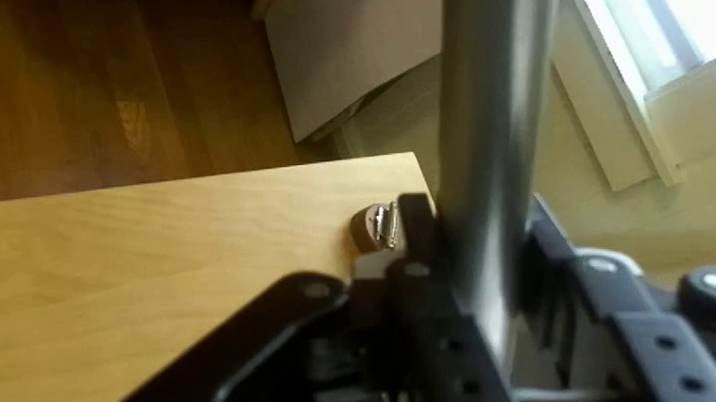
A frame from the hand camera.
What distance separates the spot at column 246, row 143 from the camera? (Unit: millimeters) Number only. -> 1485
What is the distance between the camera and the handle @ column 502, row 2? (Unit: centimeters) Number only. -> 11.5
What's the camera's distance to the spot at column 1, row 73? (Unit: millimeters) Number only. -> 1181
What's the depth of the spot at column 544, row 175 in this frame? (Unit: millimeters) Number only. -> 1250
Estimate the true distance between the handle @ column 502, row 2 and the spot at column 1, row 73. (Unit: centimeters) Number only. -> 125.9
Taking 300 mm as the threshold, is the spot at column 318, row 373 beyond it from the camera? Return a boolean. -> false
